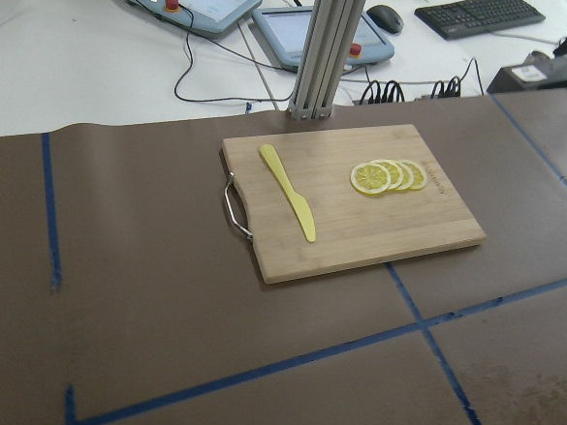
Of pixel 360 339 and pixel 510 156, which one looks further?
pixel 510 156

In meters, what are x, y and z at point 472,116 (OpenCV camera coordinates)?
(0.313, -0.159, 0.748)

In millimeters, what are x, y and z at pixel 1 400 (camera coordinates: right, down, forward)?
(-279, 186, 441)

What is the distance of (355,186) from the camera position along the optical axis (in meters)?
0.617

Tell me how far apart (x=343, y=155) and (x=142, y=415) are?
0.417 meters

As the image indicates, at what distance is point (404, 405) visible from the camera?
1.552ft

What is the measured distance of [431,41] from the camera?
1.047 meters

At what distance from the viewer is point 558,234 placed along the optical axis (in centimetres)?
62.3

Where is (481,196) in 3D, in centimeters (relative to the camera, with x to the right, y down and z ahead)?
(27.9, -2.3, 63.5)

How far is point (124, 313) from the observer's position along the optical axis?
0.503 metres

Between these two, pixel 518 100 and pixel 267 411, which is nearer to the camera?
pixel 267 411

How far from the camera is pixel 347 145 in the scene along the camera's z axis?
65.9cm

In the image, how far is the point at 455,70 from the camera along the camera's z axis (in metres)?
0.971

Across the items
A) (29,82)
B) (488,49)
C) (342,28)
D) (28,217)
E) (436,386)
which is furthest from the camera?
(488,49)

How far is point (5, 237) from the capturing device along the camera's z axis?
1.783 ft

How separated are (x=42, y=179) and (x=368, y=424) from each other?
0.503 meters

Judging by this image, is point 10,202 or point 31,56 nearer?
point 10,202

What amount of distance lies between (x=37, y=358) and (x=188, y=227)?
22.0 centimetres

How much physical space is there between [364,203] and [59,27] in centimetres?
77.4

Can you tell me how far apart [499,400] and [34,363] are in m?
0.497

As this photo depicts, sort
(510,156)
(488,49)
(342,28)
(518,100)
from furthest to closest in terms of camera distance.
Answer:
(488,49) > (518,100) > (510,156) > (342,28)

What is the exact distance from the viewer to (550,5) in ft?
3.961

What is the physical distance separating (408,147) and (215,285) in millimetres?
345
